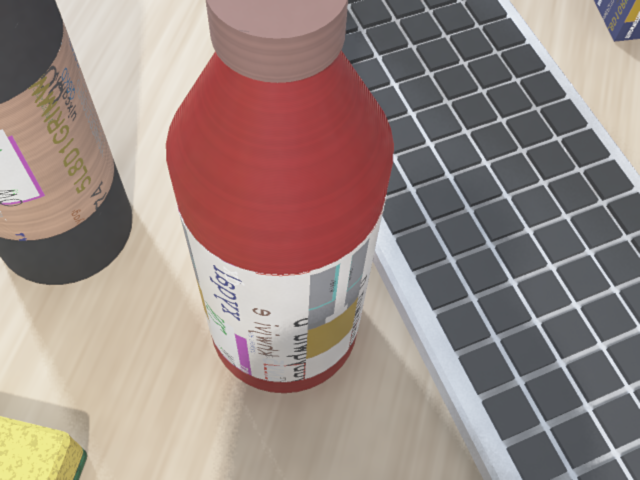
depth of the bottle seen at column 280, row 189
(Unit: mm) Leave out the unit.

176

how far away is pixel column 18, row 467 from the camera in this shot
(Unit: mm) Leave out the unit.

251

So how far away from us is pixel column 107, row 284 in this picture in mm? Leave out the unit.

316

Estimate, in the real 3D scene, the distance from pixel column 593, row 325 to the bottle seen at column 280, row 189. (Unit: mm) Leave out the unit.

176

Am I right that pixel column 593, row 325 is closer to the camera than pixel column 620, row 30, or not? (Y/N)

Y.

How far from the camera would you say pixel column 69, row 104 is in mm? Leave out the unit.

242

For this image, determine the depth of pixel column 72, row 67. (Unit: mm) Leave out the unit.

240

